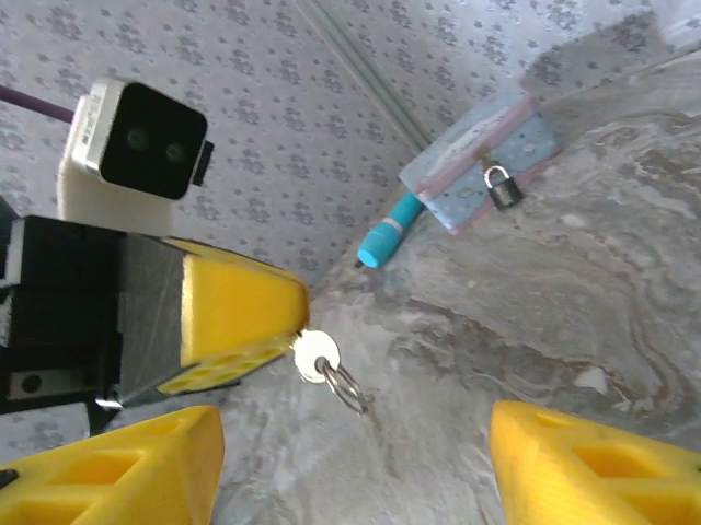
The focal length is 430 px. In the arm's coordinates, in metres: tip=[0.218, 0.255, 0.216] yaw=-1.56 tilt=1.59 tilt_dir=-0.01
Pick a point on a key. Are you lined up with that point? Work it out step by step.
Key: at (315, 356)
Going straight down, the gripper lands: below the picture
Error right in the picture ~ -0.018 m
Error up in the picture ~ 0.042 m
Picture right, in the arm's axes = (cos(yaw), sin(yaw)) = (cos(-1.56), sin(-1.56)) = (0.011, -1.000)
Picture up, in the arm's axes = (-sin(yaw), cos(yaw)) = (1.000, 0.011)
Move = error right * picture right + error up * picture up = -0.018 * (0.011, -1.000) + 0.042 * (1.000, 0.011) = (0.042, 0.018) m
Target = tip + move = (0.218, 0.255) + (0.042, 0.018) = (0.260, 0.273) m
Distance to move = sqrt(0.042**2 + 0.018**2) = 0.046 m
Lined up (within 0.02 m)? 0.046 >= 0.02, so no
